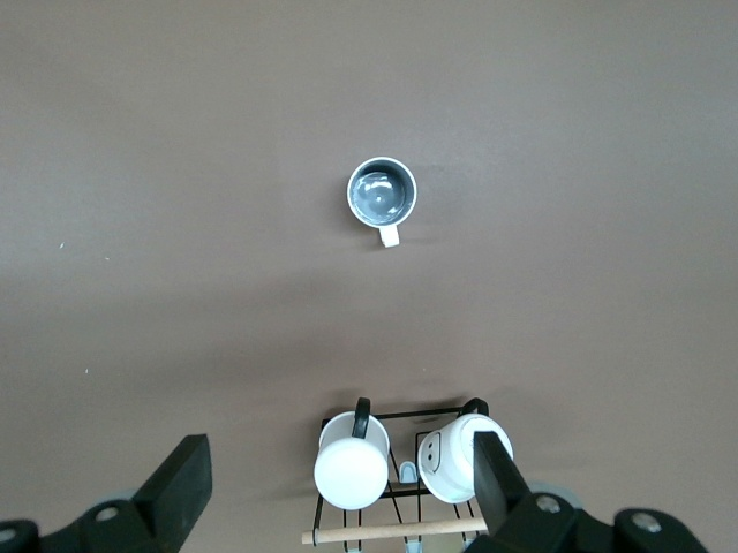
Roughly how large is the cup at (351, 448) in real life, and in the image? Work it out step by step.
True span ~ 11.6 cm
Edge pixels: (349, 509), (353, 412)
Span in pixels = sqrt((353 - 349)**2 + (509 - 412)**2) = 97 px
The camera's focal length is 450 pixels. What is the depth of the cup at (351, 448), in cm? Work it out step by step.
Depth = focal length * true span / span in pixels = 450 * 11.6 / 97 = 53.8 cm
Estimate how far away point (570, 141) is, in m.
0.611
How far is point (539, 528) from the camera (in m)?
0.096
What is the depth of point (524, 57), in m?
0.594
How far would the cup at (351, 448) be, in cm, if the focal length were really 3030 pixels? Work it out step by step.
Depth = focal length * true span / span in pixels = 3030 * 11.6 / 97 = 362.4 cm
